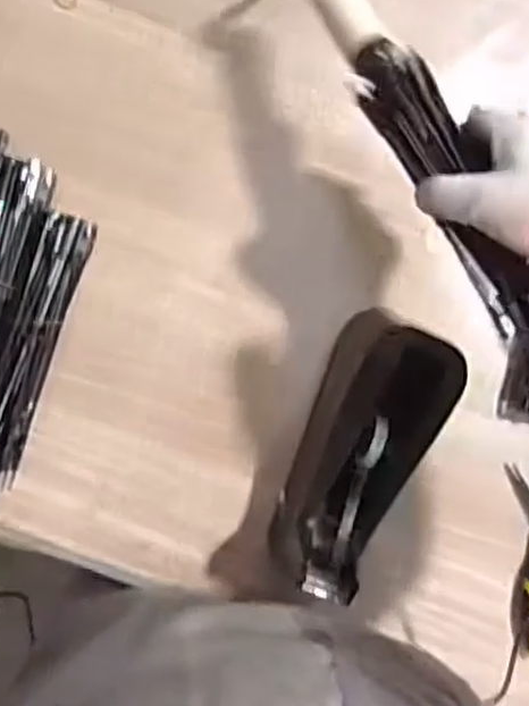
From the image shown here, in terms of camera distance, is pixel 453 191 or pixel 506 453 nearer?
pixel 453 191

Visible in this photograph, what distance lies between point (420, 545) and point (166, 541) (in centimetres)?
20.4

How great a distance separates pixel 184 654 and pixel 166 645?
0.067 ft

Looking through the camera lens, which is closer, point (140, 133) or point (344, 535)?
point (344, 535)

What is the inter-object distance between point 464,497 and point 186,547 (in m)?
0.23

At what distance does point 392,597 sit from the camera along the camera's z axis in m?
0.63

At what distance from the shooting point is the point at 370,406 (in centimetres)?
53.2

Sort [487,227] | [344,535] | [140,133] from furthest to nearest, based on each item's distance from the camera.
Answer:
[140,133], [344,535], [487,227]

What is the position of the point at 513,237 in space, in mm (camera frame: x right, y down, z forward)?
(134, -63, 412)

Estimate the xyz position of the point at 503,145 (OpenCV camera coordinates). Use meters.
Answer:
(0.134, -0.117, 0.424)

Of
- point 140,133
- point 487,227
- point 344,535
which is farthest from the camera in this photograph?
point 140,133

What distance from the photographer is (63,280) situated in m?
0.57

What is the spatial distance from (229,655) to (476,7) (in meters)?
0.51

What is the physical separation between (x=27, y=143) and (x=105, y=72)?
81mm

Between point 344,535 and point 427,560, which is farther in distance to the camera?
point 427,560

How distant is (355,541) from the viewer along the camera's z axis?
0.55 meters

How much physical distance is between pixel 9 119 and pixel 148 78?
0.360 feet

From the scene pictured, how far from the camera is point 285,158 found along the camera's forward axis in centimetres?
60.8

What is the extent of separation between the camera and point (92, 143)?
1.945 feet

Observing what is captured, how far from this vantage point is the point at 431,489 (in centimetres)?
63.7

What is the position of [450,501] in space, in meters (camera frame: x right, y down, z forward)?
(0.151, 0.118, 0.638)

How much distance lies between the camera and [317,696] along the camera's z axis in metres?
0.38

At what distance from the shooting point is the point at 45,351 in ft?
1.89
